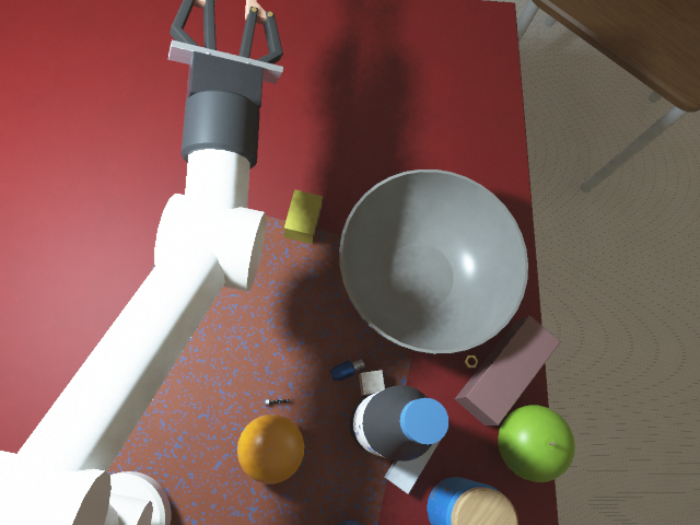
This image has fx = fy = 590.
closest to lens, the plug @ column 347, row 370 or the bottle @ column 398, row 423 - The bottle.
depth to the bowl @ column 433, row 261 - 66.3 centimeters.
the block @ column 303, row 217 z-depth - 63.3 centimeters.
